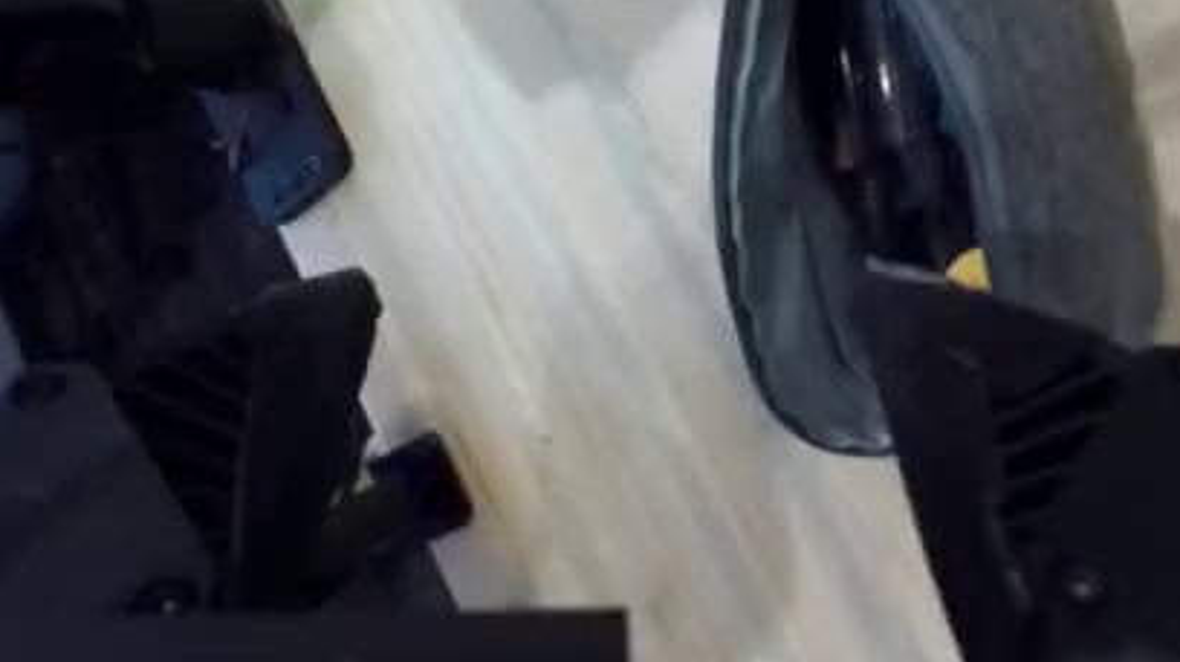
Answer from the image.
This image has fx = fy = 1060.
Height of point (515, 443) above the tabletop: 0.0cm.
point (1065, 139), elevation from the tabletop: 6.7cm.
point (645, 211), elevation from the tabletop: 0.0cm.
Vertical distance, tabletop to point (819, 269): 5.5cm.
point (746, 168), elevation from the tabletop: 8.8cm.
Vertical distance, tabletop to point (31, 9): 14.1cm.
